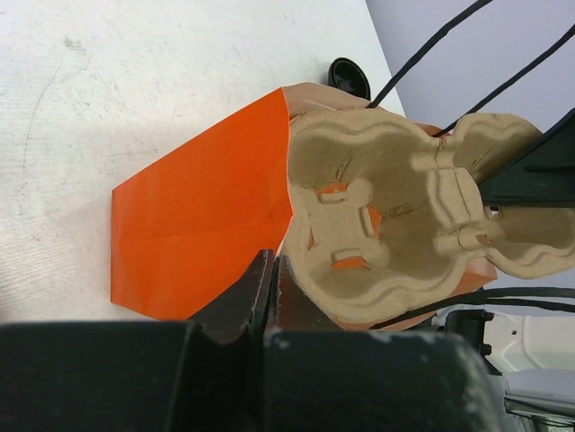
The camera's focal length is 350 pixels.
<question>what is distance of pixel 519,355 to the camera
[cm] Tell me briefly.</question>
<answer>Maybe 42.4 cm.</answer>
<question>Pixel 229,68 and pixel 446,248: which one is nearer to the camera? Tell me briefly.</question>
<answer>Pixel 446,248.</answer>
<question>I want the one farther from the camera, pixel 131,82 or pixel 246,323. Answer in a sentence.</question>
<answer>The farther one is pixel 131,82.</answer>
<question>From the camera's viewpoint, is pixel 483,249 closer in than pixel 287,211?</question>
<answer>no</answer>
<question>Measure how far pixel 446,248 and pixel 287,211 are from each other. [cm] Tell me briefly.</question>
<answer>Just about 9.2 cm.</answer>
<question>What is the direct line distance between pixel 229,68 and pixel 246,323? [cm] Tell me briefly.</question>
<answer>About 47.9 cm apart.</answer>
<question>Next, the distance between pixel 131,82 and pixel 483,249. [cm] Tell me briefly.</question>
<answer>About 39.0 cm apart.</answer>
